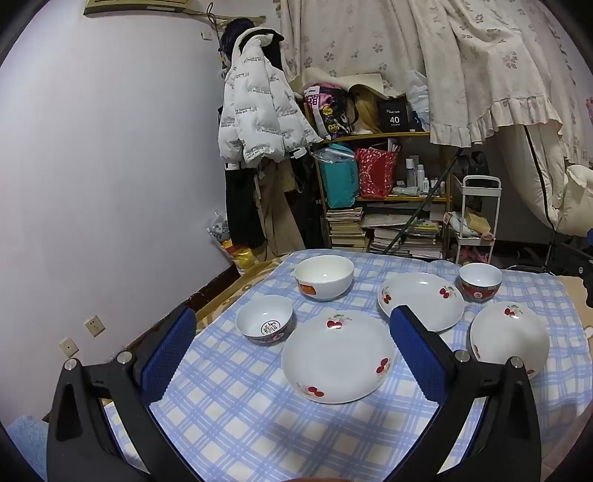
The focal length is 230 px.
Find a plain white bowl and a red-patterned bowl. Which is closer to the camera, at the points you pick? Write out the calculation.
Plain white bowl: pixel (314, 273), depth ~ 55.5 cm
Red-patterned bowl: pixel (480, 280), depth ~ 39.6 cm
Comparison: 39.6 < 55.5
Closer to the camera: red-patterned bowl
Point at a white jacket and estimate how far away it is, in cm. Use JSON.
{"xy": [262, 121], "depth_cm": 84.9}
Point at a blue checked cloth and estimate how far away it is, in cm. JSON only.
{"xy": [229, 410], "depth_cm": 27.8}
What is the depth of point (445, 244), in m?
1.03
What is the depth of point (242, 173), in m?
1.11
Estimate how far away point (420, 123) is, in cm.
86.7
